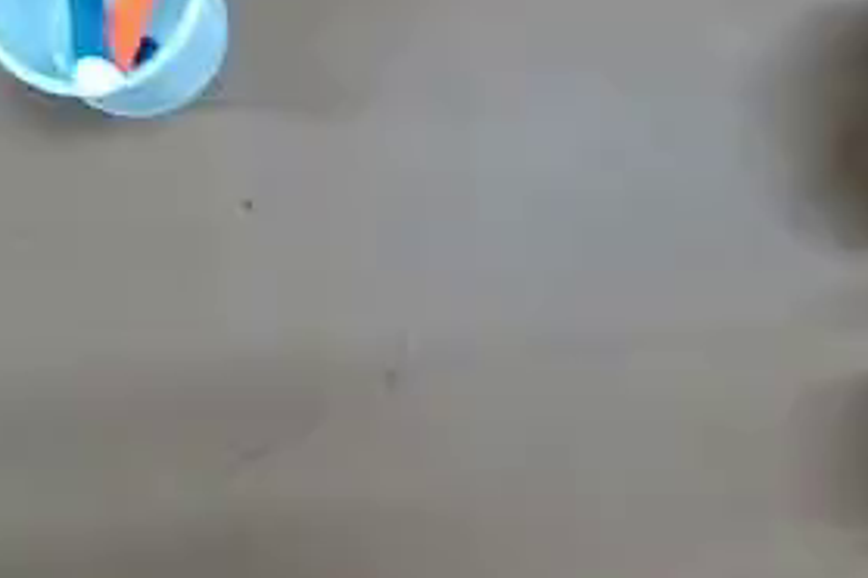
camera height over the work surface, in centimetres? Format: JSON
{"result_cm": 54.7}
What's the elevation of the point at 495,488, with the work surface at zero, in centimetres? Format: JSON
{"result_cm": 0.0}
